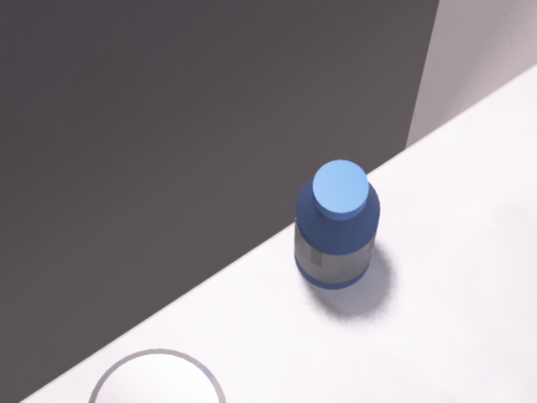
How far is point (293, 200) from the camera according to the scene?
4.770 feet

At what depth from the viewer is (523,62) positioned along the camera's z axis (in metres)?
1.73

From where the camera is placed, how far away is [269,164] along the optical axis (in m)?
1.31

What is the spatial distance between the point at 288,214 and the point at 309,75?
0.32 m

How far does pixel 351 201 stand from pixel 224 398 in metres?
0.12

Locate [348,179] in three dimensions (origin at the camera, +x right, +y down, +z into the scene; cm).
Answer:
(4.3, -1.2, 78.7)

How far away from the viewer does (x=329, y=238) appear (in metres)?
0.81

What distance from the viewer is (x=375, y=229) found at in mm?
821

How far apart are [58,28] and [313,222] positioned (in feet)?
0.63

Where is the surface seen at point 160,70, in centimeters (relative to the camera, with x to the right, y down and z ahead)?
(-7.3, -8.9, 99.7)

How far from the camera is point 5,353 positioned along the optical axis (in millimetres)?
1308

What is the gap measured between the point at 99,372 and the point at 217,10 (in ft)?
0.84

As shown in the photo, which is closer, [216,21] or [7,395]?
[216,21]

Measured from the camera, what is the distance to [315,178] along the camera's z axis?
0.79 meters

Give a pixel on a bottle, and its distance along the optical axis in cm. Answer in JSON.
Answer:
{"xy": [336, 226], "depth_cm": 79.9}

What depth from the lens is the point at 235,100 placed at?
44.46 inches

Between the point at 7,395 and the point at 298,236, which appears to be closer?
the point at 298,236
